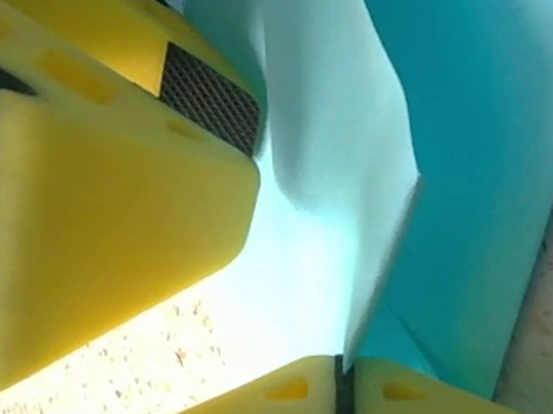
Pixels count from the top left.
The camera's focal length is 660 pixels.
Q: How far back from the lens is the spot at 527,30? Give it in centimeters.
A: 8 cm
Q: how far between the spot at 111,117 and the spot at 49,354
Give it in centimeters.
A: 3 cm
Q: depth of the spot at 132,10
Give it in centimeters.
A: 12 cm
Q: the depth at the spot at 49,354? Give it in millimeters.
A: 77 mm
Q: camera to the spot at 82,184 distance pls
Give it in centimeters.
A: 7 cm
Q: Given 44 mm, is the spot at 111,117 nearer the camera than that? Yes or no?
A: no
